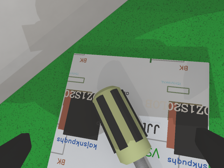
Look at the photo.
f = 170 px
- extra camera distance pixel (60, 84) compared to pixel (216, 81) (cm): 2.6
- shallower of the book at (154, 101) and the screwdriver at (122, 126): screwdriver
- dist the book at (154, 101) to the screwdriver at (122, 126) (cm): 4.2
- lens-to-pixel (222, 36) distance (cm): 16.1
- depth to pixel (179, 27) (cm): 17.2
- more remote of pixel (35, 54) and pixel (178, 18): pixel (35, 54)
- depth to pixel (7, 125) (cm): 17.3
